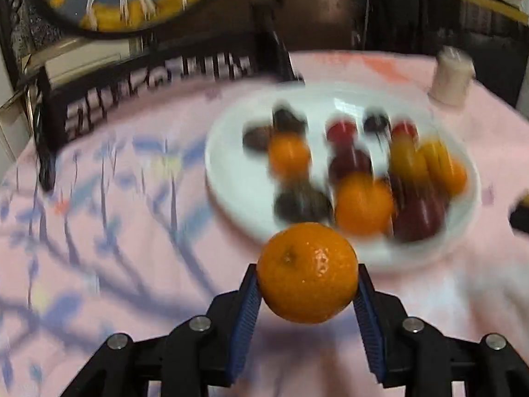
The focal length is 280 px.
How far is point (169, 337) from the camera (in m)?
0.069
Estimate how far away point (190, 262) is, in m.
0.192
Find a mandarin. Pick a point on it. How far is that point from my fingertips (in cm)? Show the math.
Where the fingertips would meet: pixel (304, 272), depth: about 13.1 cm
Mandarin: pixel (307, 273), depth: about 9.7 cm
Forward = object depth - fingertip depth = 9.7 - 13.1 = -3.4 cm
Right of the fingertips: about 0.1 cm
Down from the fingertips: about -0.9 cm
Total distance = sqrt(forward^2 + right^2 + down^2) = sqrt((-3.4)^2 + 0.1^2 + (-0.9)^2) = 3.5 cm
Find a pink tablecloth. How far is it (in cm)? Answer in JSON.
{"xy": [120, 228], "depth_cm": 20.9}
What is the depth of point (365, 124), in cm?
30.2
